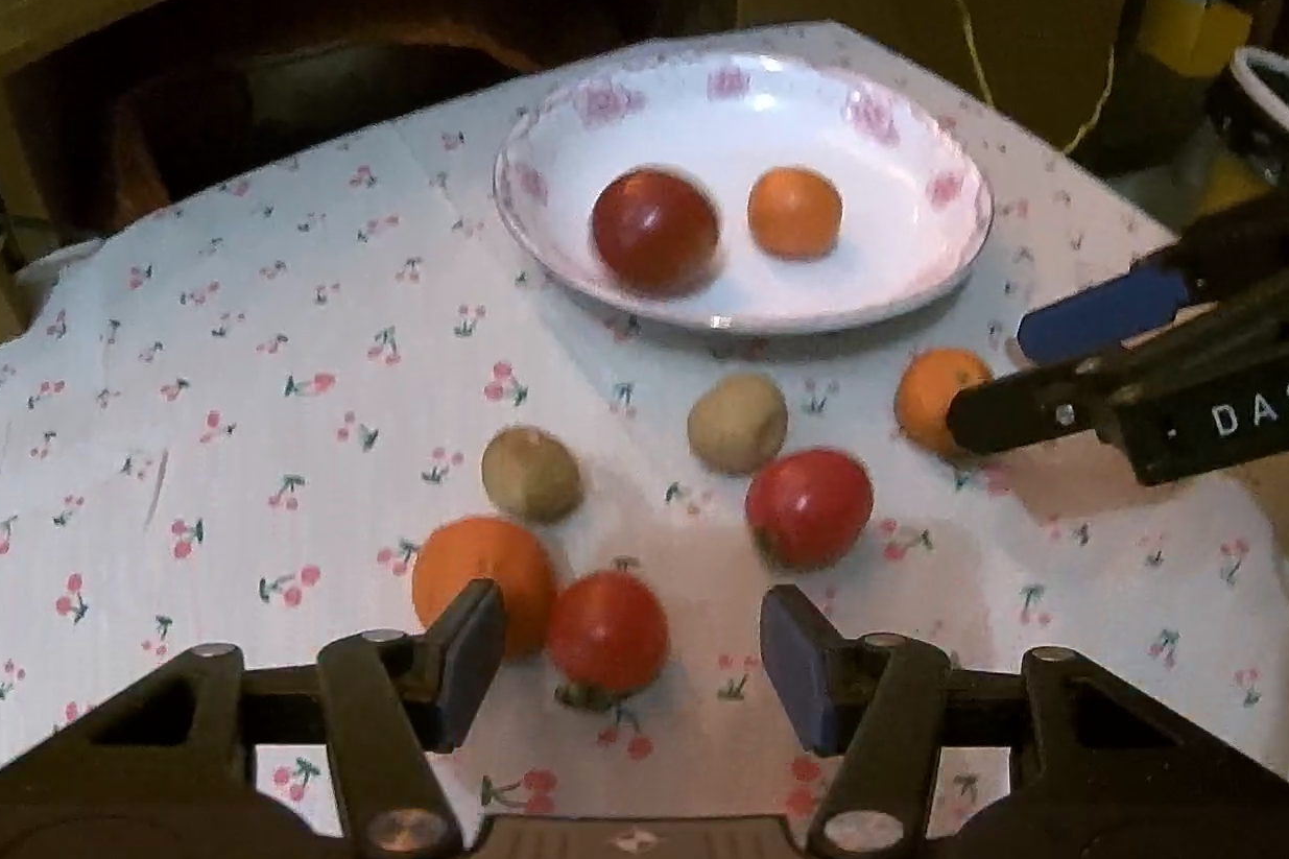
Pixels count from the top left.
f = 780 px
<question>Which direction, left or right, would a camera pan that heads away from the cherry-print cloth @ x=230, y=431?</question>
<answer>Right.</answer>
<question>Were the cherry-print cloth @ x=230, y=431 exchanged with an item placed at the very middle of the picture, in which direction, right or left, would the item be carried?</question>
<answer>Left.</answer>
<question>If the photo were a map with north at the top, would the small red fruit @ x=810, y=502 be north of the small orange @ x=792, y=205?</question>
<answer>No.</answer>
